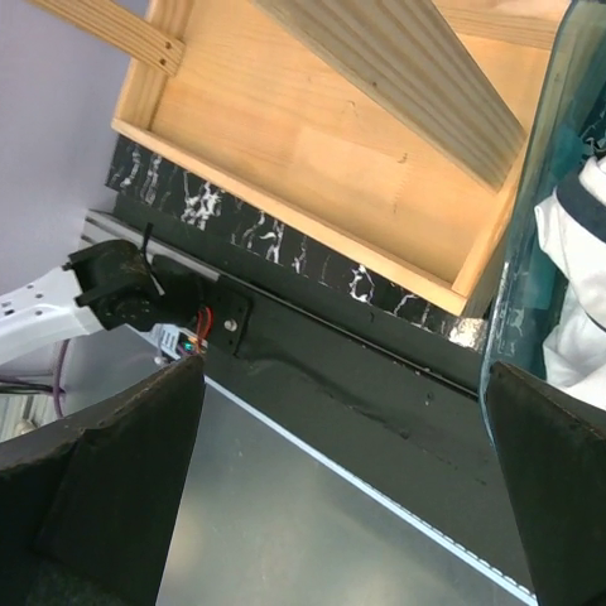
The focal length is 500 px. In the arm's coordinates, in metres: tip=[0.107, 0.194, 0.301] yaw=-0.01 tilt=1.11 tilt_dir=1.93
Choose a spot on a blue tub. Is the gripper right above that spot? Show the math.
Blue tub: pixel (532, 227)
Spot straight below the gripper: (565, 369)
Offset right in the picture ≈ 0.002 m
Offset up in the picture ≈ 0.094 m
Picture right, in the arm's axes = (cos(yaw), sin(yaw)) = (cos(-0.01), sin(-0.01)) = (1.000, -0.010)
Picture up, in the arm's axes = (-sin(yaw), cos(yaw)) = (0.010, 1.000)
Move = offset right × picture right + offset up × picture up = 0.002 × (1.000, -0.010) + 0.094 × (0.010, 1.000) = (0.003, 0.094) m
Target = tip + move = (0.107, 0.194) + (0.003, 0.094) = (0.110, 0.288) m
Distance to move = √(0.003² + 0.094²) = 0.094 m
Lined up (within 0.02 m)? 0.094 ≥ 0.02, so no
